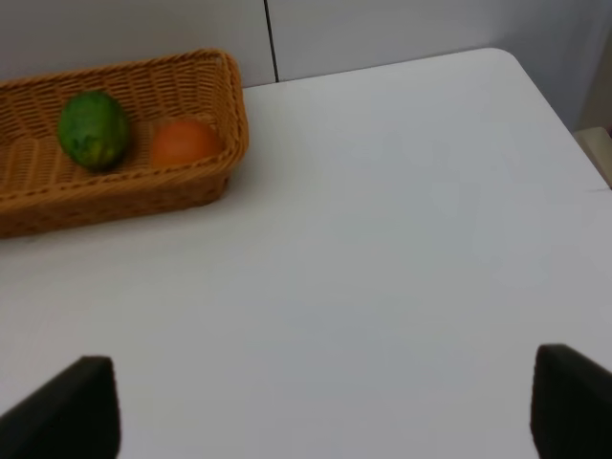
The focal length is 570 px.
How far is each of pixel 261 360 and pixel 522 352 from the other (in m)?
0.18

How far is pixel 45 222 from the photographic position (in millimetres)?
523

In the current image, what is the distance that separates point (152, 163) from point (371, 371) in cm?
28.6

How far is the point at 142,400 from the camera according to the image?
0.41 meters

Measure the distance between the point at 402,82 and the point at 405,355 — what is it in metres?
0.36

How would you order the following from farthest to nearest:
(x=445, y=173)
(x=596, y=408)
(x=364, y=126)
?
(x=364, y=126) → (x=445, y=173) → (x=596, y=408)

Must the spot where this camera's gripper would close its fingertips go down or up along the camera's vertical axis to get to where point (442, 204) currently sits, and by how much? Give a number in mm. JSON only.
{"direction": "up", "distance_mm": 57}

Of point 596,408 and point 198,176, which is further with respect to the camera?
point 198,176

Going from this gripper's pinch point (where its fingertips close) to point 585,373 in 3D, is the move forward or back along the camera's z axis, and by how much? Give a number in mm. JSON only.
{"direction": "back", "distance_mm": 19}

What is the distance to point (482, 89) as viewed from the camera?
2.086 feet

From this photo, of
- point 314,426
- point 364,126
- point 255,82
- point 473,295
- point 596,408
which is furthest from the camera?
point 255,82

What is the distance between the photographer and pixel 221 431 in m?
0.39

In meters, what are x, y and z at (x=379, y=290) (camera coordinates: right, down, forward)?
(0.059, 0.045, 0.457)

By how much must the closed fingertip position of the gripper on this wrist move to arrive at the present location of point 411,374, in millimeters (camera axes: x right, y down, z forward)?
(70, 68, 283)

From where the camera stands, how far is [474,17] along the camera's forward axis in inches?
26.07

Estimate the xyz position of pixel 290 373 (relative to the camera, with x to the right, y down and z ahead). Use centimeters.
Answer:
(-1.0, 10.1, 41.4)

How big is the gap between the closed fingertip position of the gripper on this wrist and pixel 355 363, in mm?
302

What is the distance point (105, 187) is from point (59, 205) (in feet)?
0.14

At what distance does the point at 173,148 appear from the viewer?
52.5 centimetres

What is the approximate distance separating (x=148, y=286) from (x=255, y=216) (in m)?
0.11

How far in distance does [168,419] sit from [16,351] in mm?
145

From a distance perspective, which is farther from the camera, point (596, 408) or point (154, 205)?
point (154, 205)

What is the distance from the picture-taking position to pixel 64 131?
1.806 feet

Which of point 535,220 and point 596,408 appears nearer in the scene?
point 596,408

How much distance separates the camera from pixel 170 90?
63.0cm

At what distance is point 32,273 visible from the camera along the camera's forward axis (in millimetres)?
507

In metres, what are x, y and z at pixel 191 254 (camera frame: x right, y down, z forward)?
(-0.099, 0.019, 0.505)
